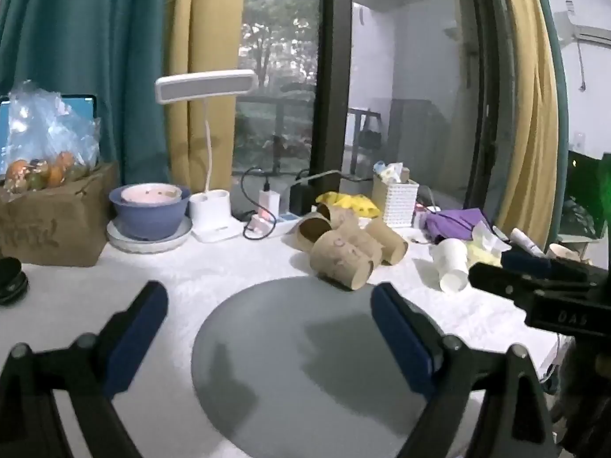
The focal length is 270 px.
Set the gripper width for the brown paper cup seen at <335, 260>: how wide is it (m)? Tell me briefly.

It's about 0.062 meters across.

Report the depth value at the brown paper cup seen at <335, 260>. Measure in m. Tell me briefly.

Somewhere near 0.386 meters.

